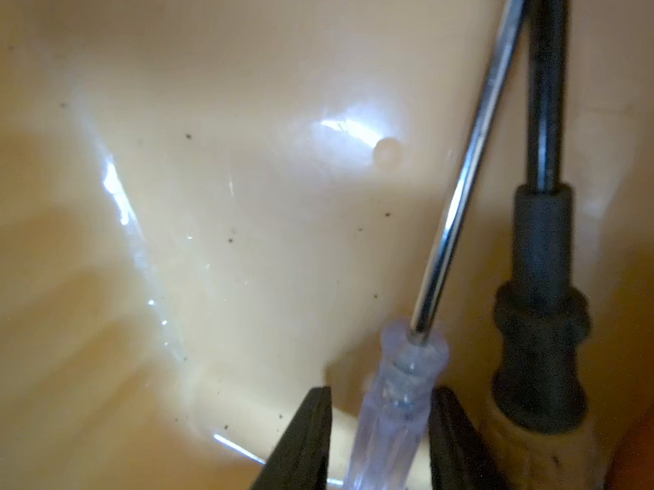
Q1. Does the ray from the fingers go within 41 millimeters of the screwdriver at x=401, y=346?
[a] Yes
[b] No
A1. [a] Yes

